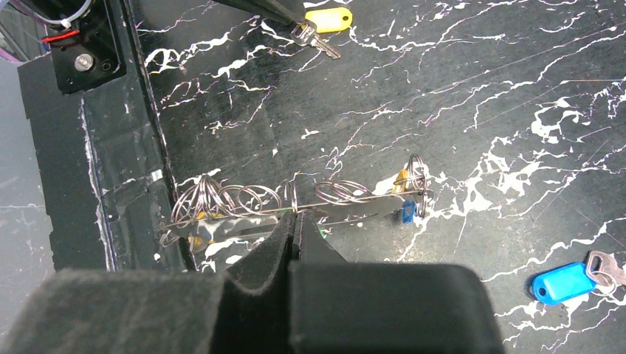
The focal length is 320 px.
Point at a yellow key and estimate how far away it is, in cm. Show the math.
Pixel: (331, 20)
Endpoints: (313, 22), (351, 17)
Apparent size = sqrt((351 - 313)^2 + (22 - 17)^2) = 38 px
Physical size: about 3.6 cm
Depth = focal length * physical size / apparent size = 320 * 3.6 / 38 = 30.3 cm
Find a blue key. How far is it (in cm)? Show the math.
Pixel: (562, 284)
Endpoints: (535, 294), (586, 275)
Apparent size = sqrt((586 - 535)^2 + (294 - 275)^2) = 54 px
Physical size: about 4.1 cm
Depth = focal length * physical size / apparent size = 320 * 4.1 / 54 = 24.3 cm
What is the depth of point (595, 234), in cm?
24.5
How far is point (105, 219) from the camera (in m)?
0.293
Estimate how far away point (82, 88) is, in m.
0.322
